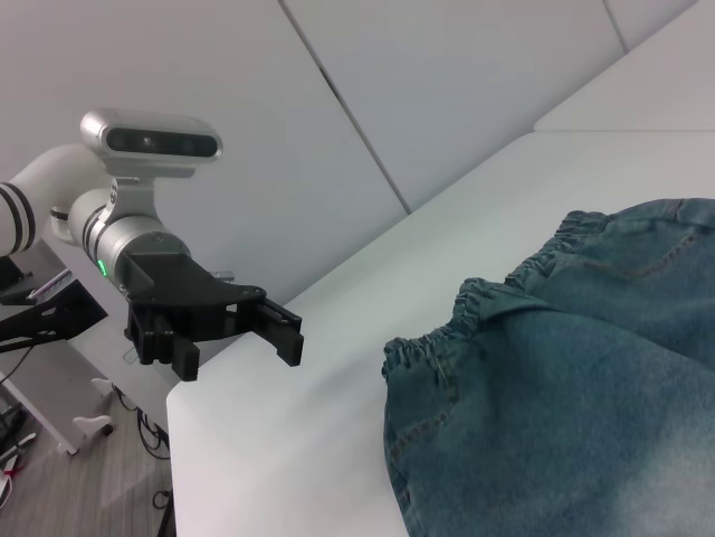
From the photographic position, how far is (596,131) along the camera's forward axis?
800 mm

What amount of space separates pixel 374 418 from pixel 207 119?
44.1 centimetres

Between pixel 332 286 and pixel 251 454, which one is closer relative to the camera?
pixel 251 454

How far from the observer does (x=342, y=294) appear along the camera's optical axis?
2.672ft

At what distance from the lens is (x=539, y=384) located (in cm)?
44.2

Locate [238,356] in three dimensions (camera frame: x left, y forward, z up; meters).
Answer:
(0.157, 0.842, -0.107)

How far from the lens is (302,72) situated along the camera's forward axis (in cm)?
82.5

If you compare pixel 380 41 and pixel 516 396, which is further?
pixel 380 41

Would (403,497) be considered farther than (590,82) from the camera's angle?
No

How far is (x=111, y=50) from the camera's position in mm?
749

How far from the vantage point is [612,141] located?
2.449 ft

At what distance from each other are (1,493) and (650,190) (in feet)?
9.407

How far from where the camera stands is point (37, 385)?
8.769 feet

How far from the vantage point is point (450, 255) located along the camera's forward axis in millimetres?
731

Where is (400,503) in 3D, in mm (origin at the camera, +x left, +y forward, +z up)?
(-23, 432, -148)

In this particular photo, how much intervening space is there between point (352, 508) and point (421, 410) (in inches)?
3.30

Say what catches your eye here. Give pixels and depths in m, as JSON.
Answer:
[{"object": "gathered waist", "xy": [469, 314], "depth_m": 0.529}]

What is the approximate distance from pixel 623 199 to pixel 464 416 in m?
0.278
